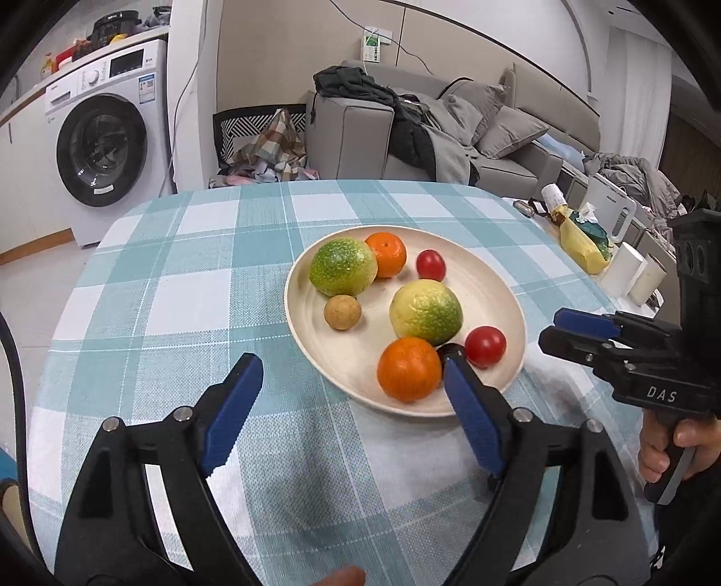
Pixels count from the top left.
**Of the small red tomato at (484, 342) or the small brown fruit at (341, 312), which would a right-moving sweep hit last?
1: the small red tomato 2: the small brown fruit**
1

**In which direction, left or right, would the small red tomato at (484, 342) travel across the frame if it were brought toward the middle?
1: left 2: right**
1

